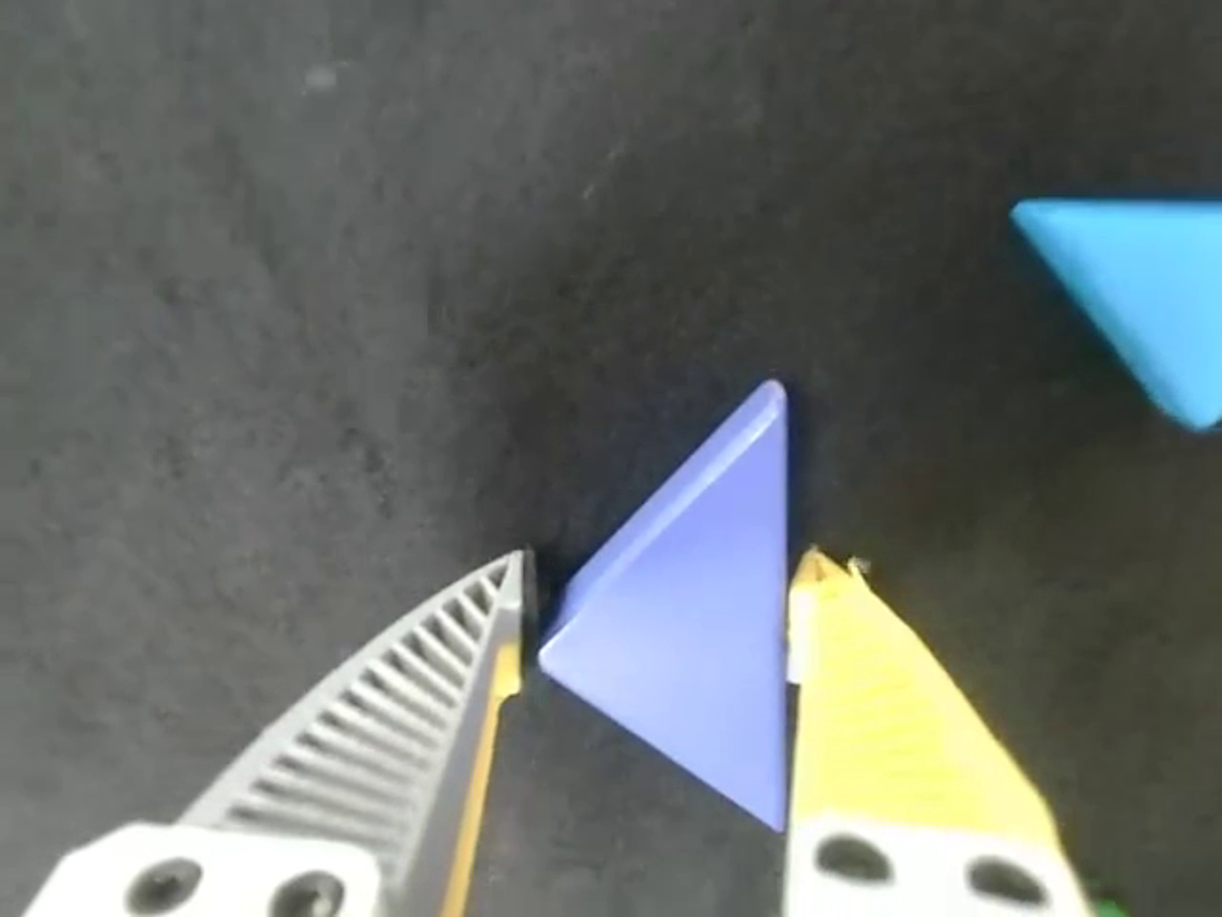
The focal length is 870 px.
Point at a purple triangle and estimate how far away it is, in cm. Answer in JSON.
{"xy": [697, 612], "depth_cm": 10.3}
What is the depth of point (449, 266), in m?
0.09
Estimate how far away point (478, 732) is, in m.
0.10
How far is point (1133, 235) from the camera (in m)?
0.09
